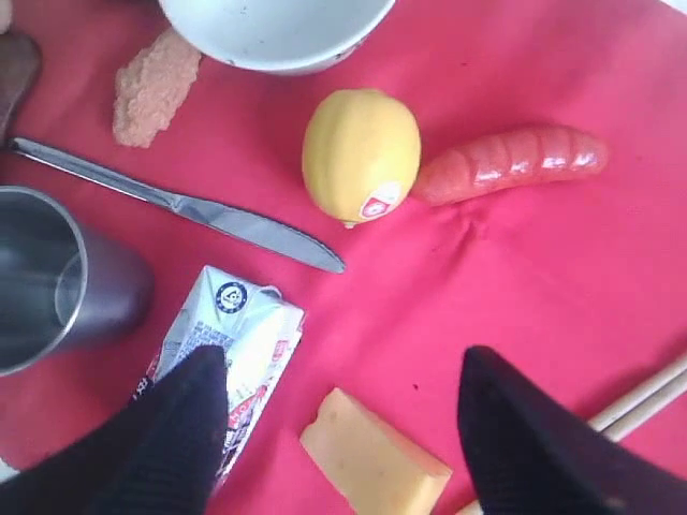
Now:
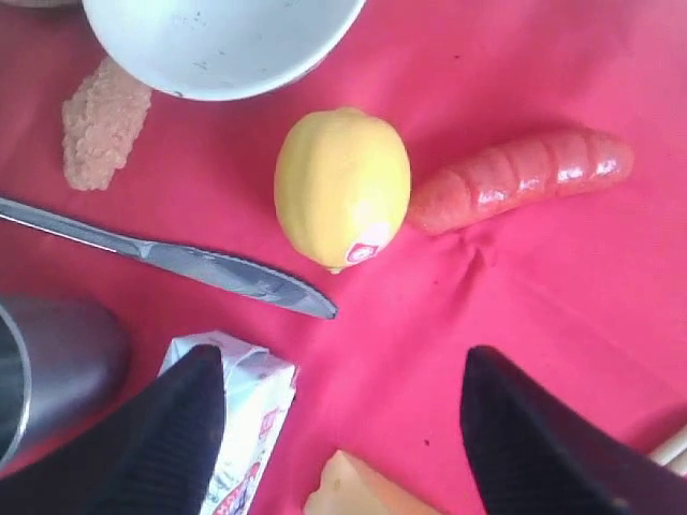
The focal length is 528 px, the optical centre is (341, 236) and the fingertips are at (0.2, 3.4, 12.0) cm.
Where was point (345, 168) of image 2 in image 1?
[367, 131]
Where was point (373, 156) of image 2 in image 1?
[392, 124]
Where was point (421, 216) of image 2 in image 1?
[426, 187]
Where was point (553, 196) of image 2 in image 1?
[538, 181]
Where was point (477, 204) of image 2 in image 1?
[475, 179]
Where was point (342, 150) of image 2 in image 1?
[365, 119]
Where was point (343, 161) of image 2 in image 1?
[365, 128]
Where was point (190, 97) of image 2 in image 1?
[241, 65]
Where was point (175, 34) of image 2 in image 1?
[223, 23]
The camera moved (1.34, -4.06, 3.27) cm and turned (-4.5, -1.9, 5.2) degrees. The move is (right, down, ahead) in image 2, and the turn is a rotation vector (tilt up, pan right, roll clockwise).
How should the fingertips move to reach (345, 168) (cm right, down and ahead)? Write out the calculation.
Match in image 1: (367, 131)
Lens distortion: small
Without the rotation = (367, 131) rotated by (4.5, 1.9, -5.2) degrees = (373, 84)
Disparity in y = 84 - 168 = -84 px
Pixels from centre = 84 - 236 = -152 px
Depth = (focal length × move down - pixels from centre × move ahead) / disparity = (528 × (-4.06) - (-152) × 3.27) / (-84) = (-2143.68 - (-497.04)) / (-84) = -1646.64 / (-84) = 19.6 cm
Right of the camera = (x - centre x) × depth / focal length = (345 - 341) × 19.6 / 528 = 0.1 cm
Down from the camera = (y - centre y) × depth / focal length = (168 - 236) × 19.6 / 528 = -2.5 cm
Offset = (right, down, depth) - fingertips = (0.1, -2.5, 19.6) - (0.2, 3.4, 12.0) = (-0.1, -5.9, 7.6) cm
Is that point where the fingertips would close? no
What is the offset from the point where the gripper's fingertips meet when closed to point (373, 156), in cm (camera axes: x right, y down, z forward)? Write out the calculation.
Match in image 1: (392, 124)
Lens distortion: small
Without the rotation = (392, 124) rotated by (4.5, 1.9, -5.2) degrees = (398, 74)
Disparity in y = 74 - 156 = -82 px
Pixels from centre = 74 - 236 = -162 px
Depth = (focal length × move down - pixels from centre × move ahead) / disparity = (528 × (-4.06) - (-162) × 3.27) / (-82) = (-2143.68 - (-529.74)) / (-82) = -1613.94 / (-82) = 19.7 cm
Right of the camera = (x - centre x) × depth / focal length = (373 - 341) × 19.7 / 528 = 1.2 cm
Down from the camera = (y - centre y) × depth / focal length = (156 - 236) × 19.7 / 528 = -3.0 cm
Offset = (right, down, depth) - fingertips = (1.2, -3.0, 19.7) - (0.2, 3.4, 12.0) = (1.0, -6.4, 7.7) cm
Is that point where the fingertips would close? no
